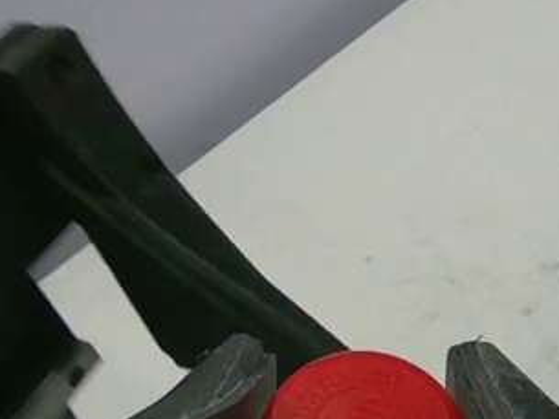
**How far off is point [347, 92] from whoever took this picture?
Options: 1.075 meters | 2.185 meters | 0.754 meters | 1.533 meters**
0.754 meters

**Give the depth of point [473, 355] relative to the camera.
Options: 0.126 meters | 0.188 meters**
0.126 meters

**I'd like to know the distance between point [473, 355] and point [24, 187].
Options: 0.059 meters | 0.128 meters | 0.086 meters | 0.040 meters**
0.128 meters

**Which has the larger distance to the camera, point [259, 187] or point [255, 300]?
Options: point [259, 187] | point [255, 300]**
point [259, 187]

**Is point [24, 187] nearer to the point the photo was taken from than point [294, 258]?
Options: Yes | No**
Yes

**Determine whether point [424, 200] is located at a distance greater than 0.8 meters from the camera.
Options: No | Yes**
No

